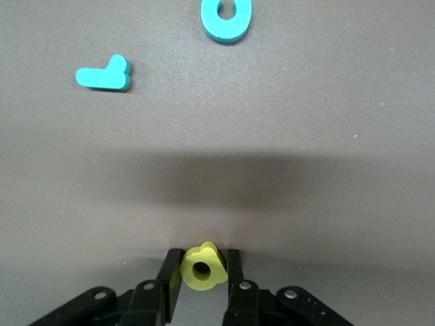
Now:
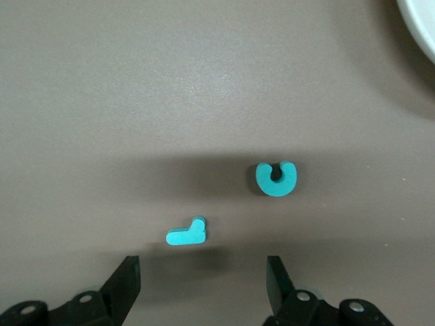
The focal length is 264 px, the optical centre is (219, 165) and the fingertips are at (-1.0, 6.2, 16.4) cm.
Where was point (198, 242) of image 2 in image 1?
[116, 87]
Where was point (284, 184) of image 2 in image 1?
[235, 21]
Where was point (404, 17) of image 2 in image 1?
out of view
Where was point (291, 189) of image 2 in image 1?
[243, 29]
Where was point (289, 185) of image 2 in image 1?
[241, 23]
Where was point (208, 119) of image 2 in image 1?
out of view
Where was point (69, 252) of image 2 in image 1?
out of view
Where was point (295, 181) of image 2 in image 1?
[248, 19]
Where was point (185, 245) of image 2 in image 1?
[99, 88]
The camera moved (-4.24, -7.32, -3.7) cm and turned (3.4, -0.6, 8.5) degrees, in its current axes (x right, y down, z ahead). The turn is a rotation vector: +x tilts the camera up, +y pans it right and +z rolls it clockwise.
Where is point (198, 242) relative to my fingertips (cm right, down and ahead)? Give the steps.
Match in image 1: (116, 87)
Lens distortion: small
Corrected for the turn = (116, 87) rotated by (-3.4, 0.6, -8.5) degrees = (112, 119)
Shift in y = 119 - 242 = -123 px
Pixels from centre = 119 - 165 = -46 px
Depth = (focal length * move down - pixels from centre * move ahead) / shift = (264 * (-7.32) - (-46) * (-3.7)) / (-123) = (-1932.48 - 170.2) / (-123) = -2102.68 / (-123) = 17.1 cm
Right of the camera = (x - centre x) * depth / focal length = (198 - 219) * 17.1 / 264 = -1.4 cm
Down from the camera = (y - centre y) * depth / focal length = (242 - 165) * 17.1 / 264 = 5.0 cm
Offset = (right, down, depth) - fingertips = (-1.4, 5.0, 17.1) - (-1.0, 6.2, 16.4) = (-0.4, -1.2, 0.7) cm
If I closed now, would that point be between the fingertips? maybe
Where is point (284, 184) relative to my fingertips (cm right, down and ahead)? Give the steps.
Match in image 1: (235, 21)
Lens distortion: small
Corrected for the turn = (235, 21) rotated by (-3.4, 0.6, -8.5) degrees = (218, 40)
Shift in y = 40 - 184 = -144 px
Pixels from centre = 40 - 165 = -125 px
Depth = (focal length * move down - pixels from centre * move ahead) / shift = (264 * (-7.32) - (-125) * (-3.7)) / (-144) = (-1932.48 - 462.5) / (-144) = -2394.98 / (-144) = 16.6 cm
Right of the camera = (x - centre x) * depth / focal length = (284 - 219) * 16.6 / 264 = 4.1 cm
Down from the camera = (y - centre y) * depth / focal length = (184 - 165) * 16.6 / 264 = 1.2 cm
Offset = (right, down, depth) - fingertips = (4.1, 1.2, 16.6) - (-1.0, 6.2, 16.4) = (5.1, -5.0, 0.2) cm
If I closed now, would that point be between the fingertips? no
